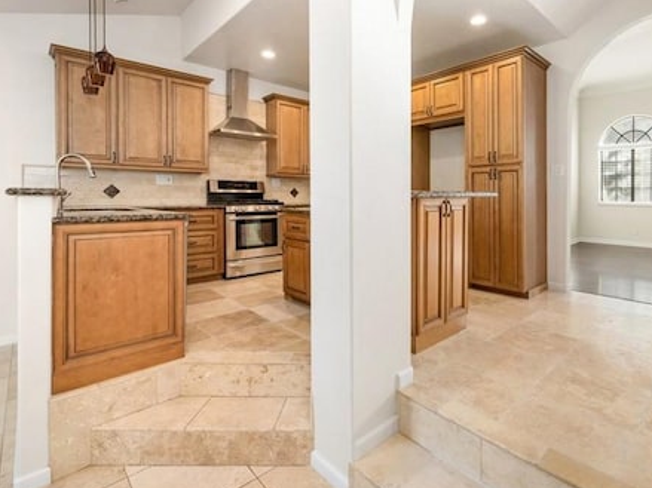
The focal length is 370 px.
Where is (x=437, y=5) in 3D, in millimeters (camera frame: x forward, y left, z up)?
(2881, -955, 2035)

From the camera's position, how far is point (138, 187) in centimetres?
439

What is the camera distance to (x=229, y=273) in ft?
14.5

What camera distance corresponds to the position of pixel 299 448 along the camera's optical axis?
1887 millimetres

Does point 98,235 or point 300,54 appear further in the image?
point 300,54

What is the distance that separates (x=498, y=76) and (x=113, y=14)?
3.90 m

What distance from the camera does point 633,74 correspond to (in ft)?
19.4

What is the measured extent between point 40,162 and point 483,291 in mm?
4410

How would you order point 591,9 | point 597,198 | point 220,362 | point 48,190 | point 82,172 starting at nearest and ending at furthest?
point 48,190, point 220,362, point 591,9, point 82,172, point 597,198

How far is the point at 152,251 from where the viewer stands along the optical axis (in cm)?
221

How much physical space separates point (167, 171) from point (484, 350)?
3.81 meters

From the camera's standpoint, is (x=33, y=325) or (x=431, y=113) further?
(x=431, y=113)

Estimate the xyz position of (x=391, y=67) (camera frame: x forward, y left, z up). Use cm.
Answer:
(166, -32, 84)

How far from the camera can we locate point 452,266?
244 centimetres

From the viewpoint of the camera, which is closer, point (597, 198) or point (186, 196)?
point (186, 196)

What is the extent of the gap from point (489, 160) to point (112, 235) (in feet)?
10.3

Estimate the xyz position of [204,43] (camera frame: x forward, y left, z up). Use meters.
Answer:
(3.79, 1.22, 2.07)

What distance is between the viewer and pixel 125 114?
3.89 metres

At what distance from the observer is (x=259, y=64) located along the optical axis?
443 centimetres

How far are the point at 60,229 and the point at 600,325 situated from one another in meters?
3.44

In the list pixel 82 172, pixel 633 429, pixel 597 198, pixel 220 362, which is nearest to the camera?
pixel 633 429

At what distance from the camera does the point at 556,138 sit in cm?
341

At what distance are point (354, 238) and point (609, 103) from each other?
830cm
